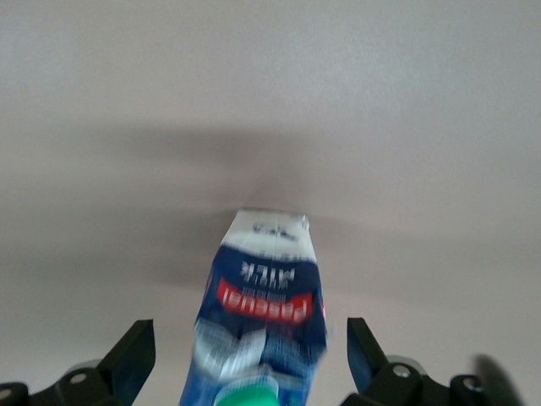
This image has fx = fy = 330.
Input: What left/right and up/down correction puts the milk dead ahead of the jaws in metres? Number only. Count right and down as positive.
Output: (0.006, -0.002)
Input: What distance separates the milk from the camera in metres? Number only.
Output: 0.161
